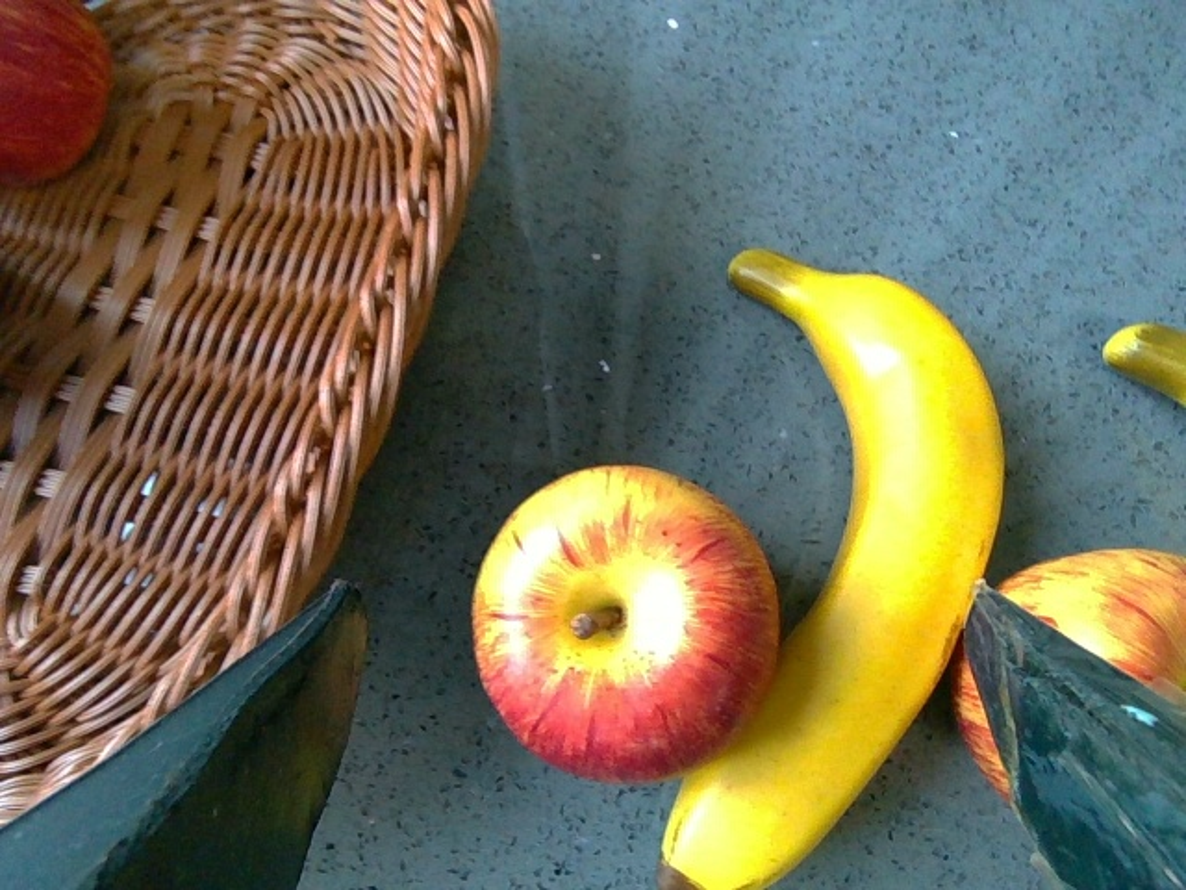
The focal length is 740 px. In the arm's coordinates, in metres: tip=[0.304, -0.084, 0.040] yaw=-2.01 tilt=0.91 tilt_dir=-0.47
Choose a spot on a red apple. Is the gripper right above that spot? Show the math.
Red apple: at (627, 594)
Going straight down, the gripper lands at: (616, 658)
Error right in the image: about 0.003 m
Error up in the image: about 0.013 m
Image right, in the arm's axes = (cos(yaw), sin(yaw)) = (cos(-2.01), sin(-2.01)) = (-0.425, -0.905)
Image up, in the arm's axes = (-sin(yaw), cos(yaw)) = (0.905, -0.425)
Move = error right * image right + error up * image up = 0.003 * (-0.425, -0.905) + 0.013 * (0.905, -0.425) = (0.010, -0.008) m
Goal = tip + move = (0.304, -0.084) + (0.010, -0.008) = (0.314, -0.092) m
Distance to move = sqrt(0.010^2 + (-0.008)^2) = 0.013 m
Lined up (within 0.02 m)? 0.013 < 0.02, so yes
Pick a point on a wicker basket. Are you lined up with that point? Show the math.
Wicker basket: at (215, 292)
Going straight down, the gripper lands at: (616, 658)
Error right in the image: about -0.124 m
Error up in the image: about 0.114 m
Image right, in the arm's axes = (cos(yaw), sin(yaw)) = (cos(-2.01), sin(-2.01)) = (-0.425, -0.905)
Image up, in the arm's axes = (-sin(yaw), cos(yaw)) = (0.905, -0.425)
Move = error right * image right + error up * image up = -0.124 * (-0.425, -0.905) + 0.114 * (0.905, -0.425) = (0.156, 0.064) m
Goal = tip + move = (0.304, -0.084) + (0.156, 0.064) = (0.460, -0.020) m
Distance to move = sqrt(0.156^2 + 0.064^2) = 0.169 m
Lined up (within 0.02 m)? 0.169 >= 0.02, so no
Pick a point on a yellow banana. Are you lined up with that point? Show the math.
Yellow banana: at (1146, 351)
Going straight down, the gripper lands at: (616, 658)
Error right in the image: about 0.166 m
Error up in the image: about 0.098 m
Image right, in the arm's axes = (cos(yaw), sin(yaw)) = (cos(-2.01), sin(-2.01)) = (-0.425, -0.905)
Image up, in the arm's axes = (-sin(yaw), cos(yaw)) = (0.905, -0.425)
Move = error right * image right + error up * image up = 0.166 * (-0.425, -0.905) + 0.098 * (0.905, -0.425) = (0.018, -0.192) m
Goal = tip + move = (0.304, -0.084) + (0.018, -0.192) = (0.322, -0.276) m
Distance to move = sqrt(0.018^2 + (-0.192)^2) = 0.193 m
Lined up (within 0.02 m)? 0.193 >= 0.02, so no
